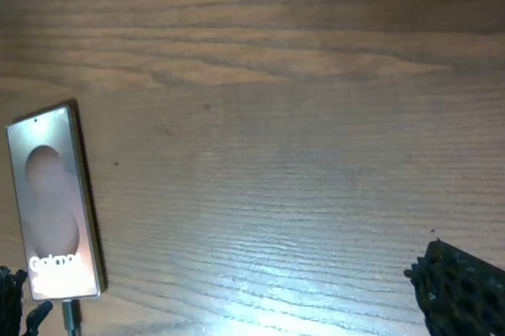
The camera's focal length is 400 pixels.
What's the gripper-frame vertical offset between the gripper's line and the charger near (73, 333)? (Unit: centimetres) Tell me briefly.
Looks like 21.6 cm down.

In image terms, is the charger near (73, 333) left of the end effector?
Yes.

lateral offset of the phone near (54, 203) from the gripper fingers? (Unit: centimetres) Tell me briefly.
About 13.0 cm left, I think.

